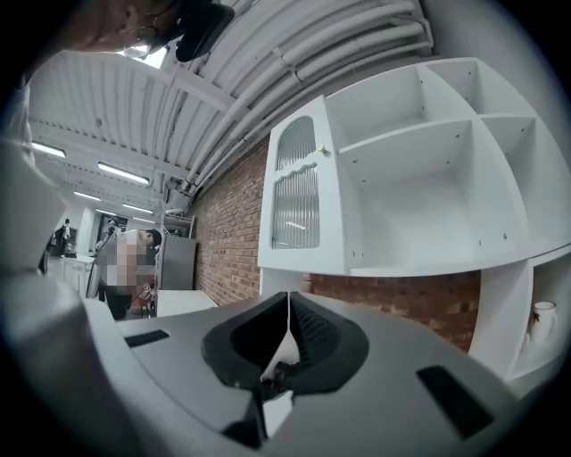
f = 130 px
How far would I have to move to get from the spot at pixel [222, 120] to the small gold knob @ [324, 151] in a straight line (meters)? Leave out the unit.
1.324
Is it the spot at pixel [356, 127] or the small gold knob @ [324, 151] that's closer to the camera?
small gold knob @ [324, 151]
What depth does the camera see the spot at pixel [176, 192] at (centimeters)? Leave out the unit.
264.9
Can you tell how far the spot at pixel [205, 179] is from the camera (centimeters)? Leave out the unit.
200.9
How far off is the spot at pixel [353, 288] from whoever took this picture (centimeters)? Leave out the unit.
51.6
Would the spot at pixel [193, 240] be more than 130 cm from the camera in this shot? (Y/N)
Y
